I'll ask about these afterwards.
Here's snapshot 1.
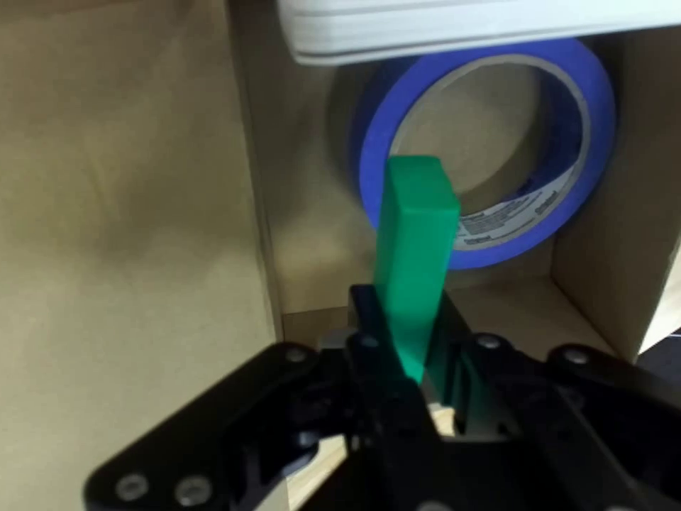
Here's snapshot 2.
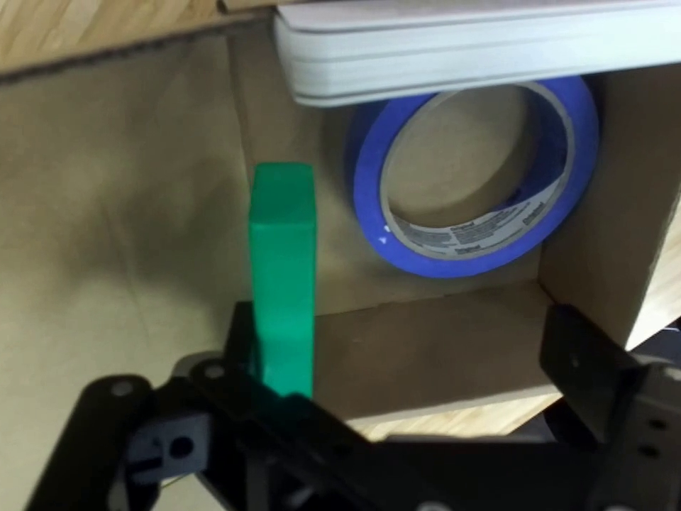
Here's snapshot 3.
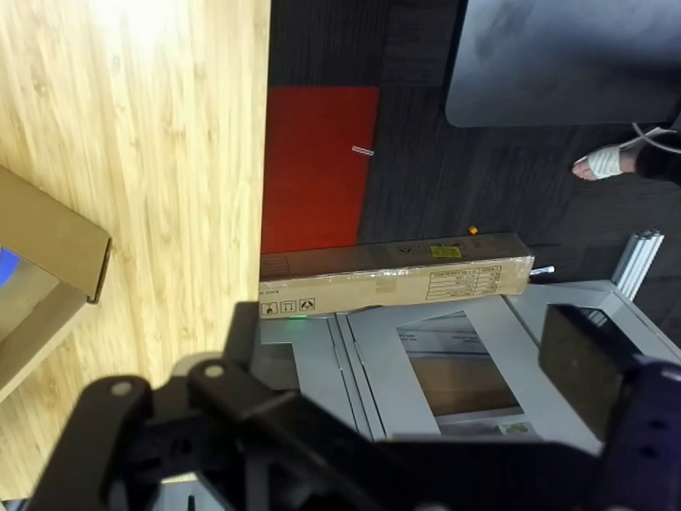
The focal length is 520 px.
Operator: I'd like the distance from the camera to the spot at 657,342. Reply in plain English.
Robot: Somewhere near 1587mm.
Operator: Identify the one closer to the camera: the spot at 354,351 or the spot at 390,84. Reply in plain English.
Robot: Looks like the spot at 390,84.
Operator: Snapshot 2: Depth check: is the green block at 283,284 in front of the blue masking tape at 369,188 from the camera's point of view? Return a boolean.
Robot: true
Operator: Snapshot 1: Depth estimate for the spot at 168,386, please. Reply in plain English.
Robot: I'd estimate 170mm.
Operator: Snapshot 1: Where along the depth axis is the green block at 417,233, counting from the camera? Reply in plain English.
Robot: About 132mm from the camera.
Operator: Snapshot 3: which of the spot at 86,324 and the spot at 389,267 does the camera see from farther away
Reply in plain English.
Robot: The farther one is the spot at 389,267.
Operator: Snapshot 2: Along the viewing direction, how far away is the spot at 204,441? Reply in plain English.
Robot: About 113mm.
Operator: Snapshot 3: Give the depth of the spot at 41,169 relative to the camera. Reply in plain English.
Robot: The depth is 309mm.
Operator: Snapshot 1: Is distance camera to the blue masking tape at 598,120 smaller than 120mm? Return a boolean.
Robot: false
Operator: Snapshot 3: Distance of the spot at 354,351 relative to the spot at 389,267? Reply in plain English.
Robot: I get 242mm.
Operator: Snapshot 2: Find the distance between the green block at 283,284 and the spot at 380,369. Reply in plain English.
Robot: Somewhere around 129mm.
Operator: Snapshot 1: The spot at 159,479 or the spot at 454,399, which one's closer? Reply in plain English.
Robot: The spot at 159,479 is the nearer one.
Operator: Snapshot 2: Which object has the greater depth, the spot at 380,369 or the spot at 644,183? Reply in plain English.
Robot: The spot at 380,369 is the more distant one.
